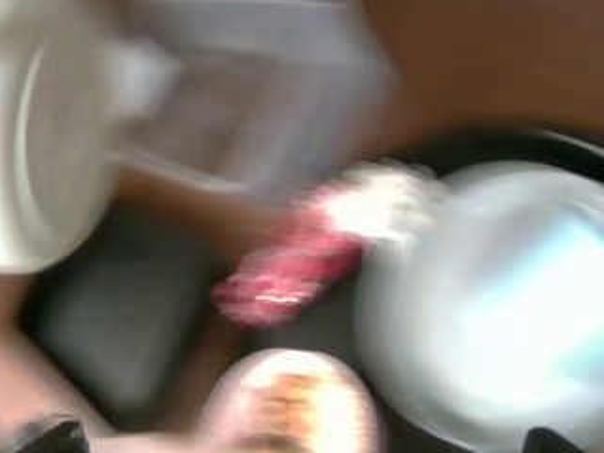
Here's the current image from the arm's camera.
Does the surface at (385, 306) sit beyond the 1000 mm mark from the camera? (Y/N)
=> N
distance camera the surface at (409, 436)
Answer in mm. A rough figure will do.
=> 402
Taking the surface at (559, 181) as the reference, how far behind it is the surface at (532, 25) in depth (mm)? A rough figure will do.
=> 62
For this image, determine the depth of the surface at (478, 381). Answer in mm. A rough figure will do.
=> 390
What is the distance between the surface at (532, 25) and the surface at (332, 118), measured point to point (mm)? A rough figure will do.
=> 178
